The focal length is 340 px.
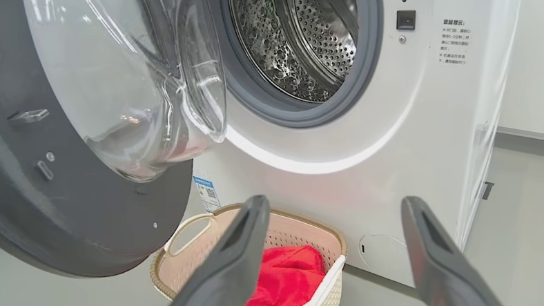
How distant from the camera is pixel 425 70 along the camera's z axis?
38.2 cm

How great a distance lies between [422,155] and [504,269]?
0.35m

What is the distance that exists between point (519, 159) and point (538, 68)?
0.25 meters

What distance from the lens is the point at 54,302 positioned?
27.02 inches

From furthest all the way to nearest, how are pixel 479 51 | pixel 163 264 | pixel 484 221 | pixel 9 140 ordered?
1. pixel 484 221
2. pixel 163 264
3. pixel 479 51
4. pixel 9 140

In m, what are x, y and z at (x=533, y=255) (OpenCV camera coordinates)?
(0.508, 0.194, 0.572)

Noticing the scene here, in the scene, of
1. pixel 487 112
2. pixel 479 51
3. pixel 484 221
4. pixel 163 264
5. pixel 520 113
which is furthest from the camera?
pixel 520 113

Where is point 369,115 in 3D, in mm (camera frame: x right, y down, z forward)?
(134, -52, 467)

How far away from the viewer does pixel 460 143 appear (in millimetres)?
388

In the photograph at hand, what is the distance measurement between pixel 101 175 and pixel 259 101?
0.29 meters

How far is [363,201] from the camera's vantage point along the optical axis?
51.5 centimetres

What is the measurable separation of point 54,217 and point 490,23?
0.42 metres

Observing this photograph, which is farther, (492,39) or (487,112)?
(487,112)

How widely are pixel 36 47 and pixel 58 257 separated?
0.563 ft

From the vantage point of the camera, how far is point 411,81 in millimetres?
411

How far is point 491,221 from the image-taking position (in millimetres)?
680

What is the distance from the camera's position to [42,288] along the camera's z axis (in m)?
0.73

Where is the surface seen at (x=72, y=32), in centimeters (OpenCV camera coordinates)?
(-16.9, -10.1, 32.8)

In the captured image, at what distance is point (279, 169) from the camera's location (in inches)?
22.92

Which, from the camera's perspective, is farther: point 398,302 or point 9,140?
point 398,302

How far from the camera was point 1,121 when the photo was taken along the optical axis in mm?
276

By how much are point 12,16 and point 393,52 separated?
1.195 feet

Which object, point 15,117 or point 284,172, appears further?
point 284,172
